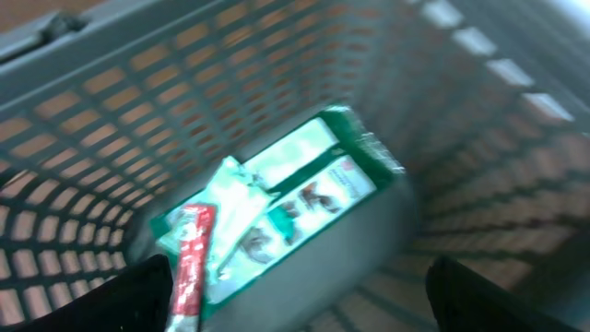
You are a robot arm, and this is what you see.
**Question:** which way do i move the gripper sideways to get away from the basket at <175, 83>?
**Answer:** Right.

**Question:** Vertically in the frame, which direction is the basket at <175, 83> from the red wrapper: down or up?
**Answer:** Up.

**Question:** Should the gripper move right or left so that it ends up closer to the red wrapper?
**Answer:** Left.

